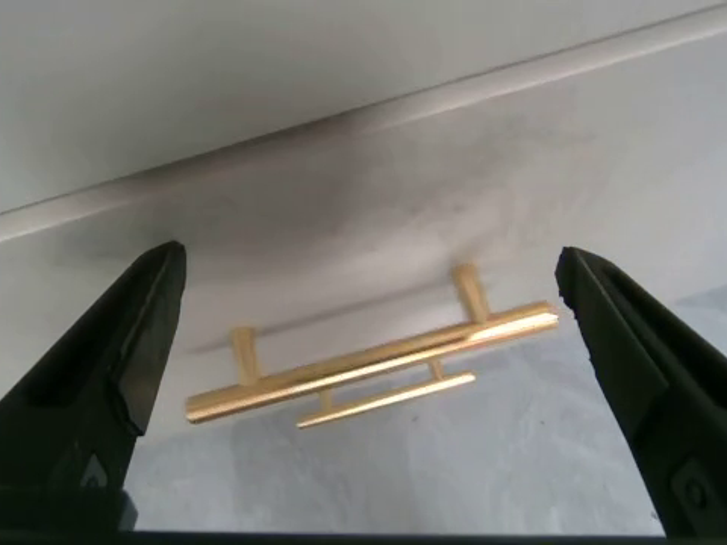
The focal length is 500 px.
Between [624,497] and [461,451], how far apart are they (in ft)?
0.60

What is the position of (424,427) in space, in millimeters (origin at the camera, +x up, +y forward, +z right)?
(-191, 613, 75)

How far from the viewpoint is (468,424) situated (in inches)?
23.97

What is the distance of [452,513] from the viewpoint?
583 millimetres

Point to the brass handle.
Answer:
(371, 371)

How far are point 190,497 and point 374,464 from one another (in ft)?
0.80

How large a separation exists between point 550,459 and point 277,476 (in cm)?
33.1

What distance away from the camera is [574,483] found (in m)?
0.58

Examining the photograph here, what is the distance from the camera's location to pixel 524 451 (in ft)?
1.95

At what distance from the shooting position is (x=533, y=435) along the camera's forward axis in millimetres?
599

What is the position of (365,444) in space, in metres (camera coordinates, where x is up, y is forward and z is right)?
(-0.214, 0.617, 0.002)

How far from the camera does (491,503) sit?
582 millimetres

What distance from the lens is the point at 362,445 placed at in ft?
2.02

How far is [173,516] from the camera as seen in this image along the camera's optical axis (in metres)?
0.62

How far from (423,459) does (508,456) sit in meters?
0.10
